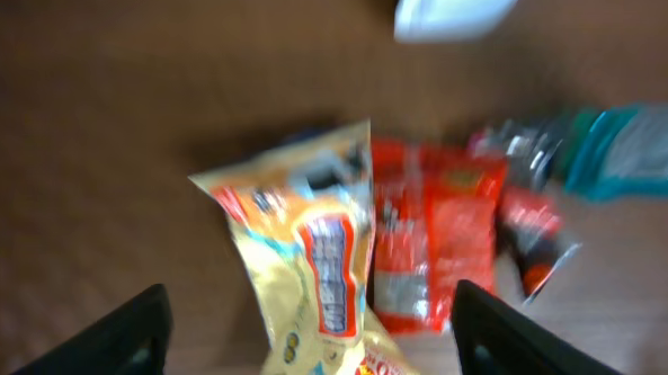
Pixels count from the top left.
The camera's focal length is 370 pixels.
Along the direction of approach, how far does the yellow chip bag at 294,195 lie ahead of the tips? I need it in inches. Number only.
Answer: 5.8
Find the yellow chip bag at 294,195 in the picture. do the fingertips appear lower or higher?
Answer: lower
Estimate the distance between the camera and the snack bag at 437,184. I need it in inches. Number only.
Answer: 10.8
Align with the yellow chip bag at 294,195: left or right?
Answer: left
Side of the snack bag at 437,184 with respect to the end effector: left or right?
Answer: right
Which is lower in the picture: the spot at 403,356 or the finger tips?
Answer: the spot at 403,356
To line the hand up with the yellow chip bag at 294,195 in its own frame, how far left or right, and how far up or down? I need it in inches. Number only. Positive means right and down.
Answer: (-0.5, 2.0)
